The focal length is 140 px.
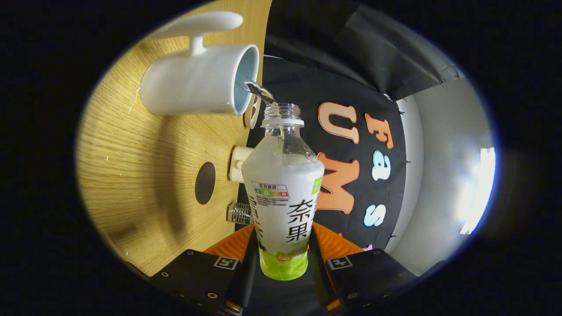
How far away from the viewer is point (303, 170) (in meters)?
0.08

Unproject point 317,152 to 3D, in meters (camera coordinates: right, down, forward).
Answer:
(0.174, -0.065, 0.754)

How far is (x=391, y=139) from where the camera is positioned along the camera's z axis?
0.98 metres

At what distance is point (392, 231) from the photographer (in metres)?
0.90

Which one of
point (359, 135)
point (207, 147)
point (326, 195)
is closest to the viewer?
point (207, 147)

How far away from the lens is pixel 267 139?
93 mm

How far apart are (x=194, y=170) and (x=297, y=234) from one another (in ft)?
0.70

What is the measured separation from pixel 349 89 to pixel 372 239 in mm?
1369

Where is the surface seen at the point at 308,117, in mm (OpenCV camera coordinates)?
(135, -306, 786)

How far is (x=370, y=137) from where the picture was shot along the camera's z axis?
0.89 m

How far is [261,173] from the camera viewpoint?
0.264 feet

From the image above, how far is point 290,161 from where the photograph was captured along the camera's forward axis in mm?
82

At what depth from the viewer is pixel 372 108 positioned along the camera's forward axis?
3.160 ft

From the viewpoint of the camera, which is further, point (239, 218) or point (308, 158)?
point (239, 218)

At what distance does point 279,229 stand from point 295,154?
0.199 feet

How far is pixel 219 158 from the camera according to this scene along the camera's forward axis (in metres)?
0.34

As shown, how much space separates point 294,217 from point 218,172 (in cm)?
31.7

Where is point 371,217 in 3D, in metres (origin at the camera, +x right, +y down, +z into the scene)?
(0.608, 0.432, 0.808)

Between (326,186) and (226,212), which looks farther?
(326,186)

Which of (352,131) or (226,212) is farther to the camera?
(352,131)

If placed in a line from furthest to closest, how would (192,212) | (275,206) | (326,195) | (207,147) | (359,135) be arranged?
(359,135) → (326,195) → (207,147) → (192,212) → (275,206)

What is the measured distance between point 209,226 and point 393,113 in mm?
1730

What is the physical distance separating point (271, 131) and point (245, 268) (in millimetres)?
106
